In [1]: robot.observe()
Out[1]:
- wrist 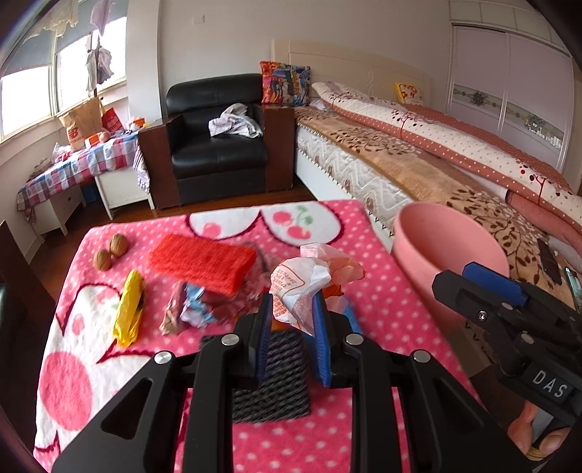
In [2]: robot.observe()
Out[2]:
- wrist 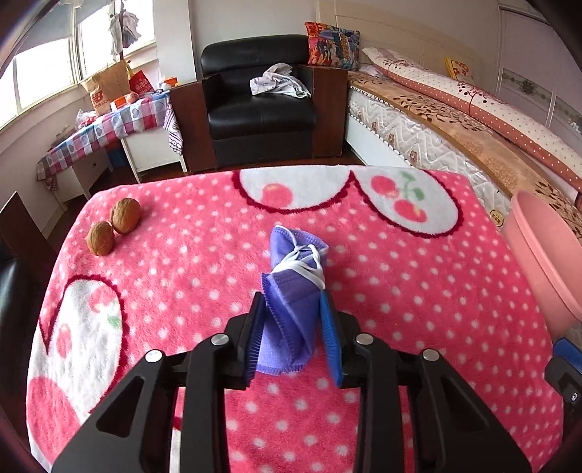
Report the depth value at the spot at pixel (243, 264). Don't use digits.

Sixteen centimetres.

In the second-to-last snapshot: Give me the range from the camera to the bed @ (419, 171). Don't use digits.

Fifty-five centimetres.

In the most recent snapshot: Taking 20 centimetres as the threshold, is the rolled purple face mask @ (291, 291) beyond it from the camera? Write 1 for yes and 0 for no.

0

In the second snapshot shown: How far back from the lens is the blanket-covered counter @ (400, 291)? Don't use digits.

Fourteen centimetres.

